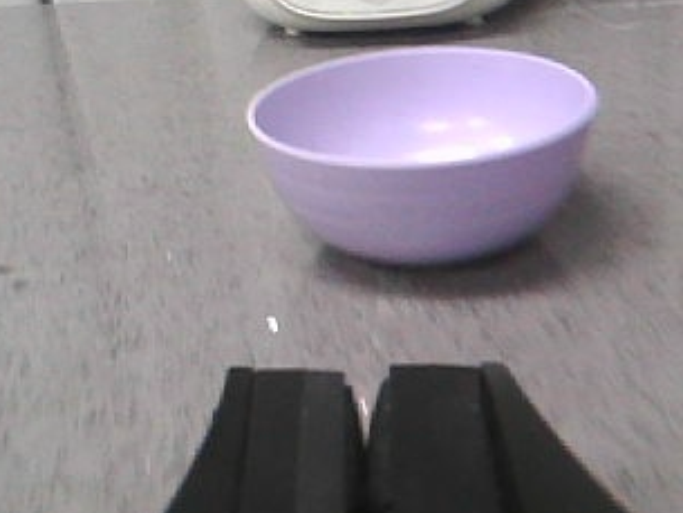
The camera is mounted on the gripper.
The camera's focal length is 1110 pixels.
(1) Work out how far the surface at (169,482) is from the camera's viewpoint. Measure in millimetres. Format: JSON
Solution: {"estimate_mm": 316}
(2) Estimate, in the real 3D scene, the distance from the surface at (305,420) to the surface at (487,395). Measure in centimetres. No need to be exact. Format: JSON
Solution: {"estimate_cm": 2}
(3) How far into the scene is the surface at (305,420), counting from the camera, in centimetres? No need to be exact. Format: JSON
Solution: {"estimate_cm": 10}
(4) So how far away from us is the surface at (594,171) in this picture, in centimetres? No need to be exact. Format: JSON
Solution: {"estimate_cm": 48}
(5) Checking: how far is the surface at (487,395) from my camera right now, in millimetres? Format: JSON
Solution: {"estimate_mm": 108}
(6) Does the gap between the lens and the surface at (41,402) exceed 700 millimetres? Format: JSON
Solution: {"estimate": false}
